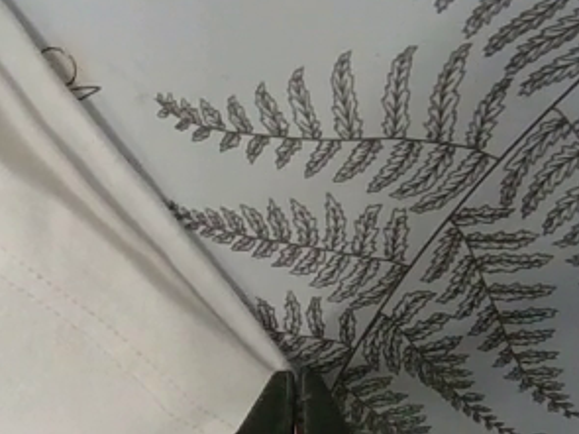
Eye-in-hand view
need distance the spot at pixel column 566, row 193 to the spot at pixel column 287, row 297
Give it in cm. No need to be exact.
5 cm.
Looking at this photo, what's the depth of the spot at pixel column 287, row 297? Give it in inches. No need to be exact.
6 in.
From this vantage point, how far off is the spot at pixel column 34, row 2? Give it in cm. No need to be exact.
13 cm.
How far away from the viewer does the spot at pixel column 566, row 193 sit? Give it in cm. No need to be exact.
12 cm.
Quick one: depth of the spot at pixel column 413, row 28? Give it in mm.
115 mm.
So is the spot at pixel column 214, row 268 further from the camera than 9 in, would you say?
No.
